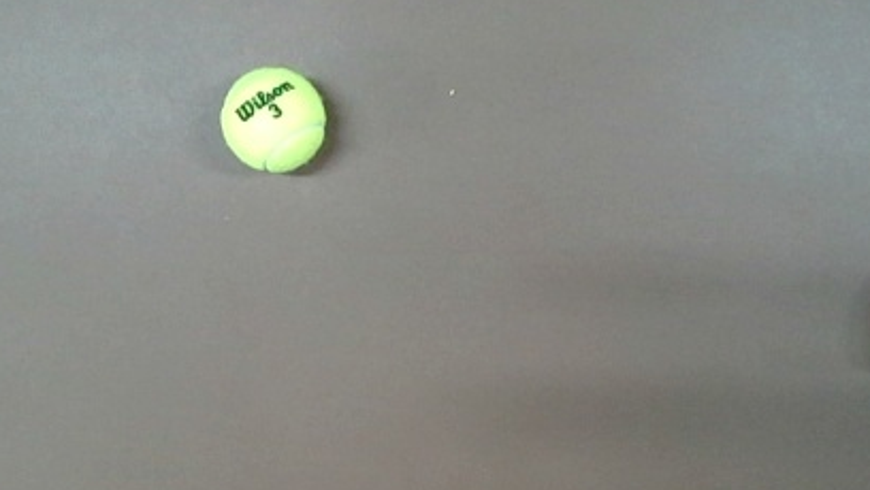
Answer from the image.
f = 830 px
> If the image were flipped top to bottom before planning, on which side, left or right, would the ball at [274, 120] appear?
Left.
> Would turning the camera right swing it away from or toward the ball?
Away from.
